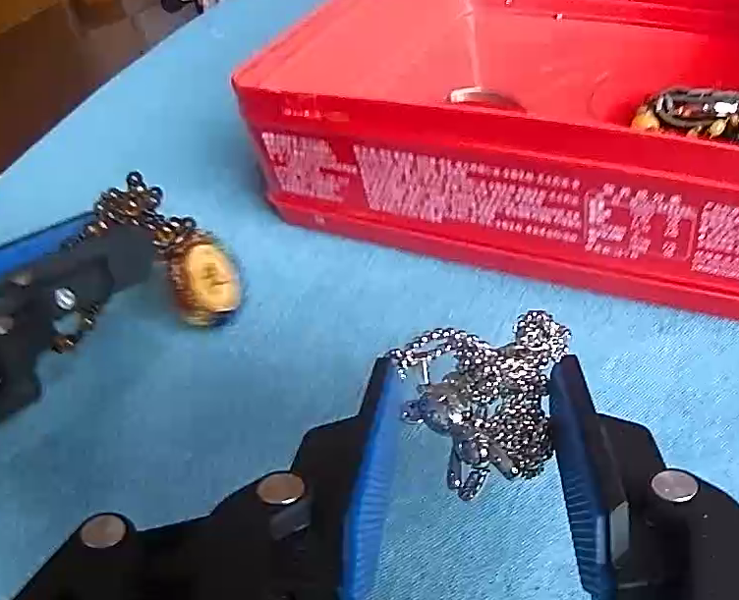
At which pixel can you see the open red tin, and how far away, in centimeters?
[573,219], 17.8 centimeters

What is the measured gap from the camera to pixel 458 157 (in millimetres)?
183

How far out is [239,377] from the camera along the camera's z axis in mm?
211

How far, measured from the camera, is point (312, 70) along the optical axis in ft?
0.837

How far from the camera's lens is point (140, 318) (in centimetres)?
24.3

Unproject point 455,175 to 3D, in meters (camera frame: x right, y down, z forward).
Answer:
(0.027, -0.040, 0.190)

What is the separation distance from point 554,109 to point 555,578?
0.217m

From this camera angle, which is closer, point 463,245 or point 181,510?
point 181,510

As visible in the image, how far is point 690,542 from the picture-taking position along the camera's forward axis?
2.41 inches

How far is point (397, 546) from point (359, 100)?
0.444 feet

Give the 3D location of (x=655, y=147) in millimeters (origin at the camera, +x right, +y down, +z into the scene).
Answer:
(76, -40, 145)

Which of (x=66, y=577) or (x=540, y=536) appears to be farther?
(x=540, y=536)

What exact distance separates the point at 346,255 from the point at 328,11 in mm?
115

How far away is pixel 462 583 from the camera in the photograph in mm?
147

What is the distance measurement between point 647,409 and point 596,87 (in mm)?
186

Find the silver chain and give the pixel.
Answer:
(495, 405)

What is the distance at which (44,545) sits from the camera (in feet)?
0.585

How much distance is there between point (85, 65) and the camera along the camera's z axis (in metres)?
2.161

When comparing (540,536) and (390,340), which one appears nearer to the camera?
(540,536)
